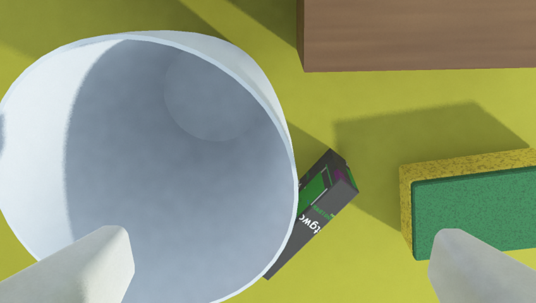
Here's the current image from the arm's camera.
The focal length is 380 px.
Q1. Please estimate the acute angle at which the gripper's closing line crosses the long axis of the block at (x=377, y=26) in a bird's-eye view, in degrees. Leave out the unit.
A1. 1

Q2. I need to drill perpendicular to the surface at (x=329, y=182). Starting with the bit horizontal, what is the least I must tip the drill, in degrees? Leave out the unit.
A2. 1

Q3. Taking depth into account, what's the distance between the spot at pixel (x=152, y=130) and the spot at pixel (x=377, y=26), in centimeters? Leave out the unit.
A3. 14

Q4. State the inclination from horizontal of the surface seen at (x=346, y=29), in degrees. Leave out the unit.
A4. 0

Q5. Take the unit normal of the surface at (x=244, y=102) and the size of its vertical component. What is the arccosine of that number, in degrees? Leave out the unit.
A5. 0

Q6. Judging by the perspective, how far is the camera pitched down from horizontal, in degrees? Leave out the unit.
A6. 68

